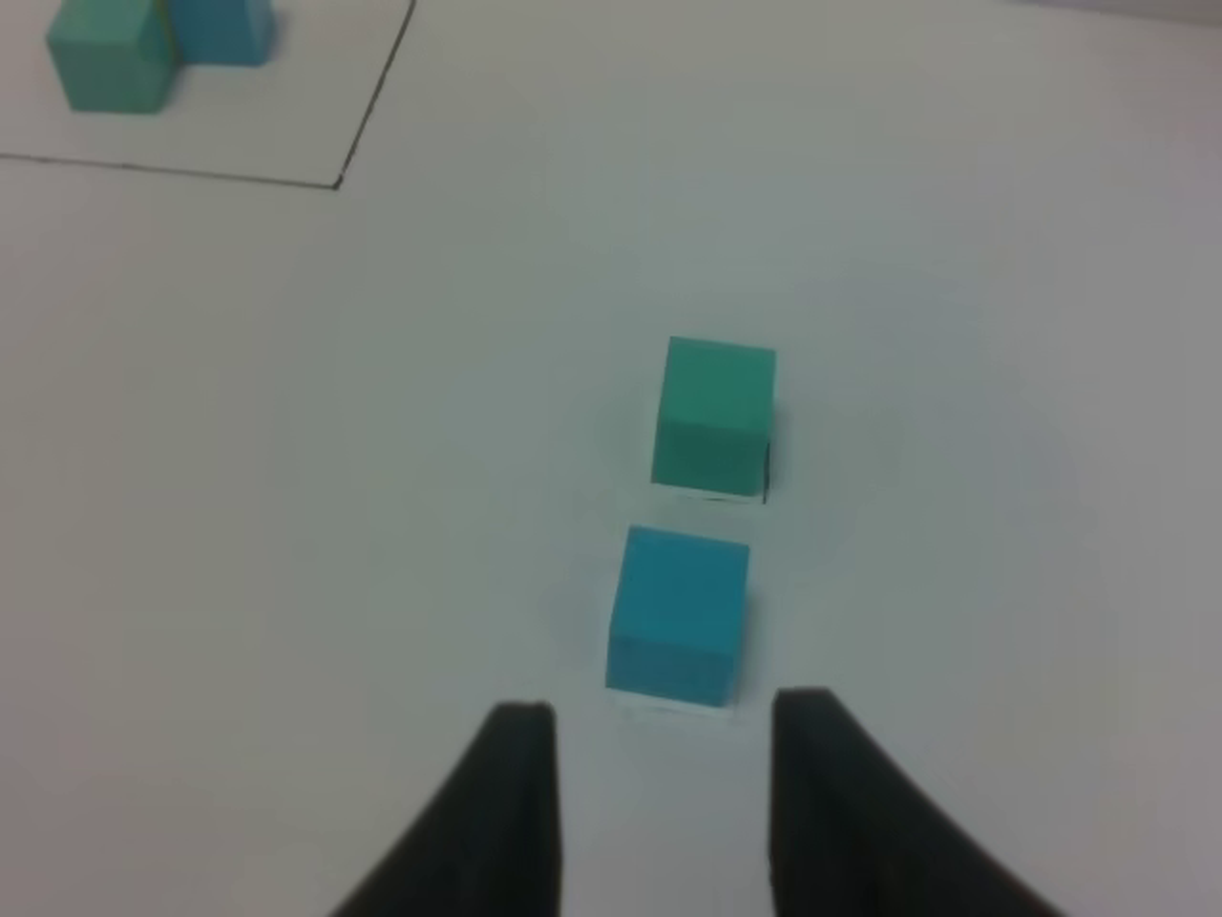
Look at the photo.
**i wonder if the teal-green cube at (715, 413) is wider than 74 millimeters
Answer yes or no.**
No.

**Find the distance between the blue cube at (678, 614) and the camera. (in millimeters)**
364

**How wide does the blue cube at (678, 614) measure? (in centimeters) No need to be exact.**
4

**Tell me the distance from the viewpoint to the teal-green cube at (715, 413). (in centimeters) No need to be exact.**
41

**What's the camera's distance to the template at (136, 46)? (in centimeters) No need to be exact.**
55

